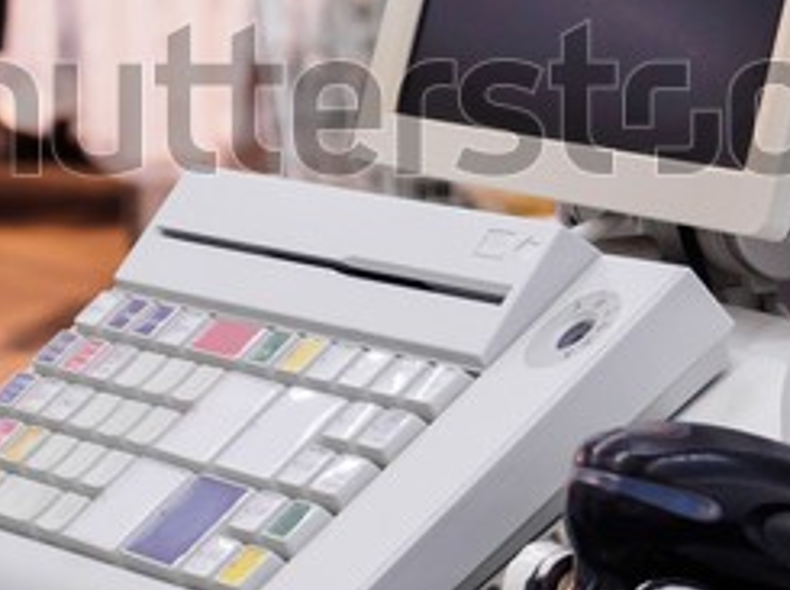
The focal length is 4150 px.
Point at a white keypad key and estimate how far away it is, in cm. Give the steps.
Position in the image: (278, 433)
Edges: (227, 472), (330, 394)
Size in pixels = sqrt((330 - 227)**2 + (472 - 394)**2) = 129 px
True size ~ 4.7 cm
Distance = focal length * true size / size in pixels = 4150 * 4.7 / 129 = 151.2 cm
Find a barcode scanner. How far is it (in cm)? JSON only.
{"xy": [711, 552], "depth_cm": 138.2}
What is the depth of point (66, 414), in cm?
159.3
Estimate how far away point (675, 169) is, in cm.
157.3
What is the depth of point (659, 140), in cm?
158.9
